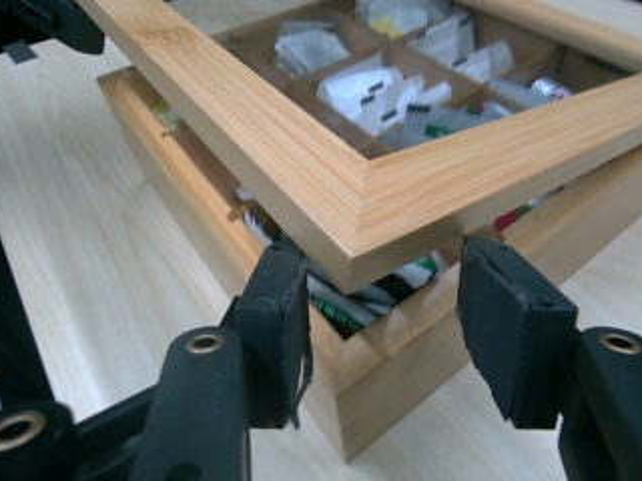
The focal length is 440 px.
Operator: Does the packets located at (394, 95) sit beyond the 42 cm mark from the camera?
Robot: No
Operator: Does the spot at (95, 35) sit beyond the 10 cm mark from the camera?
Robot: Yes
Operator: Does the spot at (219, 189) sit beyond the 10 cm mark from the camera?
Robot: Yes
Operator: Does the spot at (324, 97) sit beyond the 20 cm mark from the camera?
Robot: Yes
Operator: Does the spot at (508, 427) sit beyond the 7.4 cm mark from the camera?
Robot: Yes
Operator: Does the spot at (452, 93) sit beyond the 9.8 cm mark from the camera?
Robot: Yes
